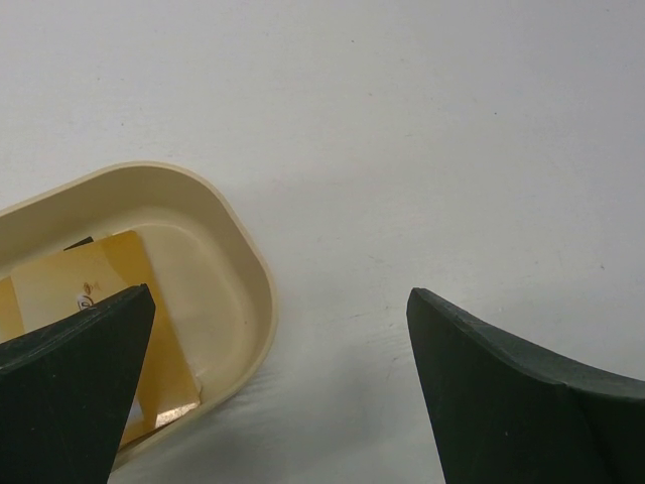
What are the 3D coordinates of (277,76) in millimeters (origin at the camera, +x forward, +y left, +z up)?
(266, 28, 101)

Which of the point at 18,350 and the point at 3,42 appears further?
the point at 3,42

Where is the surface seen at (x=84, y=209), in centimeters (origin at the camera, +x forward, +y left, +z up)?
(17.8, 10.1, 1.4)

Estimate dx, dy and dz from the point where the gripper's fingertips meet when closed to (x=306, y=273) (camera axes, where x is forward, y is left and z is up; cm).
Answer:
(7.0, -0.6, 0.2)

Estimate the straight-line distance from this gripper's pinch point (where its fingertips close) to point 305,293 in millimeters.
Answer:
66

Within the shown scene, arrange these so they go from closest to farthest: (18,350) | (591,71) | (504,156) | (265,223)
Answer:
(18,350)
(265,223)
(504,156)
(591,71)

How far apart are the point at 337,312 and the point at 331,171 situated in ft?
0.26

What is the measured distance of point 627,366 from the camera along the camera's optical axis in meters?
0.24

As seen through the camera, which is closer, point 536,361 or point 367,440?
point 536,361

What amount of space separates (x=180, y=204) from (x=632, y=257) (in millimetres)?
268

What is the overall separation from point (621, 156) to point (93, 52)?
0.35m

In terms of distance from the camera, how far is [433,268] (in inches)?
9.39

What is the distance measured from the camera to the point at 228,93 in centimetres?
25.2

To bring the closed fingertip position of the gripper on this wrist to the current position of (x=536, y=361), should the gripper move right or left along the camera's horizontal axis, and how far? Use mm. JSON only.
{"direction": "right", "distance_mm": 56}

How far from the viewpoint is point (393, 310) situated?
222 millimetres

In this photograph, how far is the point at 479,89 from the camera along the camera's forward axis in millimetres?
306

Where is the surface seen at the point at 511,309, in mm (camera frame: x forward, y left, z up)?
(241, -101, -36)

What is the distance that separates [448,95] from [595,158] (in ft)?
0.36

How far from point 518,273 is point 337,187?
113 millimetres

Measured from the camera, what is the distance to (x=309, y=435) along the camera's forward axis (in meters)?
0.19

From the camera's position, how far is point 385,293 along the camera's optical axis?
0.739ft

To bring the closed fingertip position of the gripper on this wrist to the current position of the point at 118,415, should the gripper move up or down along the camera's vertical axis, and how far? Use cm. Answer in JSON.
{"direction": "down", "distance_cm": 3.0}

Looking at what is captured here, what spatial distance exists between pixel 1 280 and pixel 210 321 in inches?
3.44

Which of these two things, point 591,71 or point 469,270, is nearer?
point 469,270

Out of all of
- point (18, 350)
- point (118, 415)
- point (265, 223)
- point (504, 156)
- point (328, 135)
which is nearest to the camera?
point (18, 350)

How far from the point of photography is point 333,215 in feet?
0.78

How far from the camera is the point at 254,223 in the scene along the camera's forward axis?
0.22 m
